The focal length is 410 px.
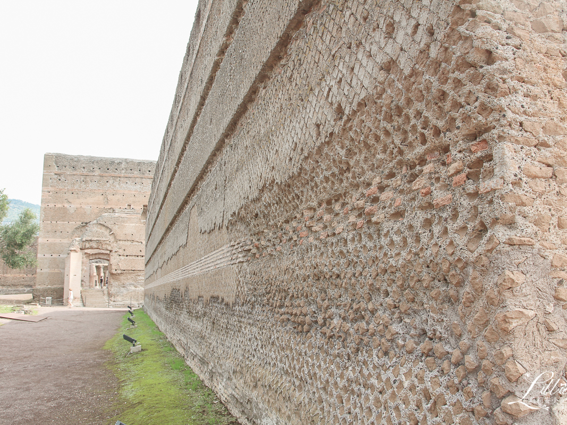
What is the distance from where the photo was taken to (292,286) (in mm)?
3279

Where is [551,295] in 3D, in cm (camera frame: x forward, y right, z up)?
(143, 94, -29)

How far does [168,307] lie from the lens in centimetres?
1122

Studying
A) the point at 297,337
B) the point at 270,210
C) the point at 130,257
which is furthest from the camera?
the point at 130,257

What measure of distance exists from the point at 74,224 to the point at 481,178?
104 ft

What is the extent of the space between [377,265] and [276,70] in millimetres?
2187

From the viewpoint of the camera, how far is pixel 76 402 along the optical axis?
5.49m

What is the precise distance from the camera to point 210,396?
5379mm

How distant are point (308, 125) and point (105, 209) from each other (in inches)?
1157

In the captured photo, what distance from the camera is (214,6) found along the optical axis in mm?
6040

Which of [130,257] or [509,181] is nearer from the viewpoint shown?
[509,181]

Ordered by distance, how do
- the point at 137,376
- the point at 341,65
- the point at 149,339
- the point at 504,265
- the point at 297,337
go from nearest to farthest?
the point at 504,265, the point at 341,65, the point at 297,337, the point at 137,376, the point at 149,339

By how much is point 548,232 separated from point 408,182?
0.64 m

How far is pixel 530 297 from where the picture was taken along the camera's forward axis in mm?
1415

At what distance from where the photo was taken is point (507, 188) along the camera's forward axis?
57.0 inches

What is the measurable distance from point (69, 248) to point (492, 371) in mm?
27067

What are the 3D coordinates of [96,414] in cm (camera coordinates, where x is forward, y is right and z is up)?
(499, -224, -241)

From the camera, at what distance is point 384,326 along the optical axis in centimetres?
208

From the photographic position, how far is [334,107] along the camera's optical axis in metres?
2.58

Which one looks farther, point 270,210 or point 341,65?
point 270,210

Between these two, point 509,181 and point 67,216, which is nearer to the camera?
point 509,181

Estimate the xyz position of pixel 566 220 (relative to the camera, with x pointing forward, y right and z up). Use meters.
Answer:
(1.51, 1.04, -0.03)

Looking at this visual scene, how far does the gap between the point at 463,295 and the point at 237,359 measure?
3.43m
